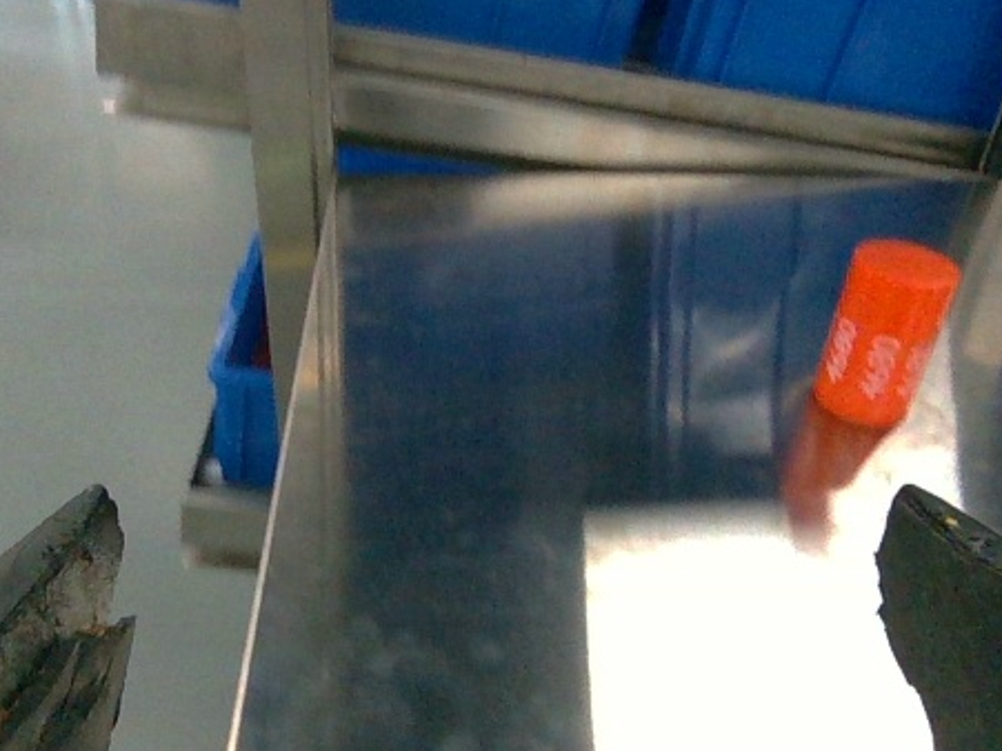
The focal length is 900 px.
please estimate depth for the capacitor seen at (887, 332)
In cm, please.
It's about 42.5 centimetres away.
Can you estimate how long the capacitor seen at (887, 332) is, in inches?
Looks like 3.7 inches.
